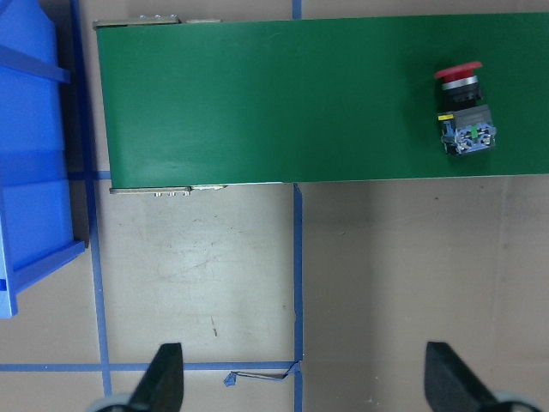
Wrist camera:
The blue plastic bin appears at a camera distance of 0.387 metres.
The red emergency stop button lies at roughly 0.361 metres from the camera.
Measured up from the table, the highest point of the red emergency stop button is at 0.082 metres.
